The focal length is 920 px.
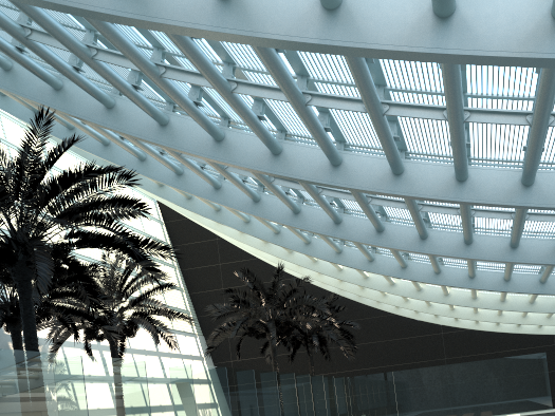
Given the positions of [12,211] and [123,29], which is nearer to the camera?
[123,29]

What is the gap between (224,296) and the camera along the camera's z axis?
46.6 m

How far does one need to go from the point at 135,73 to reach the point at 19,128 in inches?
860

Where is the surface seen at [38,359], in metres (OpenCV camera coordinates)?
(-3.49, 2.19, 13.36)

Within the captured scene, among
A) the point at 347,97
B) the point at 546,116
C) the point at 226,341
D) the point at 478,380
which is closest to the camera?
the point at 546,116

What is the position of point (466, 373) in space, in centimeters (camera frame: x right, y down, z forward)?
(879, 757, 4199)

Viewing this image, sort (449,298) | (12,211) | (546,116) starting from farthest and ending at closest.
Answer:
(449,298) → (12,211) → (546,116)

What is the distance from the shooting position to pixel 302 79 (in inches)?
460

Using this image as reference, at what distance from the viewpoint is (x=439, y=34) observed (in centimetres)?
808

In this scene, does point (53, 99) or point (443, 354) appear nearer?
point (53, 99)

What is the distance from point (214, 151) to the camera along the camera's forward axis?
14.9m

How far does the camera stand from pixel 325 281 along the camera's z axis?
3889 cm

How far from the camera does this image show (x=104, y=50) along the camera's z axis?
12.3 m

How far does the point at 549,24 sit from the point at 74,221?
27.5 ft

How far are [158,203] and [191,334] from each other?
7511mm

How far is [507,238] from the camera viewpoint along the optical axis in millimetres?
19645

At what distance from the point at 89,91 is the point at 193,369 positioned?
25.8 ft

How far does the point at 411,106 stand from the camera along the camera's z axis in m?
11.3

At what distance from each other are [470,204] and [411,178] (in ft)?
3.16

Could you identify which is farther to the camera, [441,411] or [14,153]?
[441,411]

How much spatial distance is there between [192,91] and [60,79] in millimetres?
3189

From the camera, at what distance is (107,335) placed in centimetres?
2748

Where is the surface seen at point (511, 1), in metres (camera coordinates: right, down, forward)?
(1.91, -1.65, 7.99)
